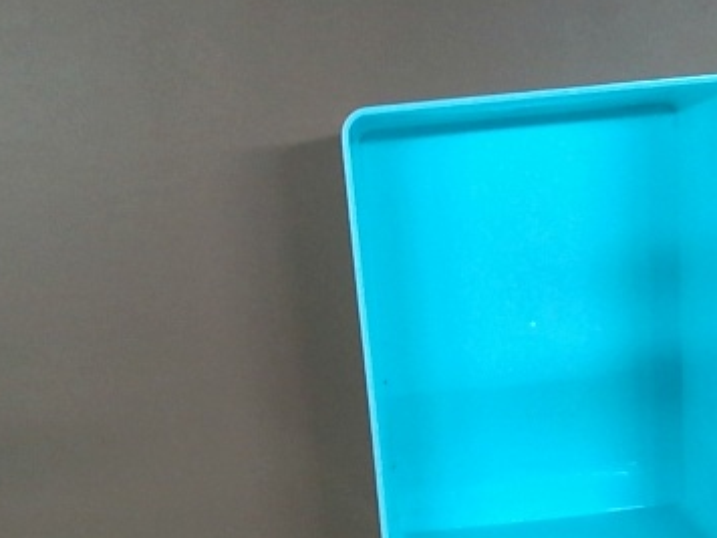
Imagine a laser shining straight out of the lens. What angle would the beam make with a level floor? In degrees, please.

82

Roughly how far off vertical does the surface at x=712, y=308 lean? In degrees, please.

1

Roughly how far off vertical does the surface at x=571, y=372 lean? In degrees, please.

89

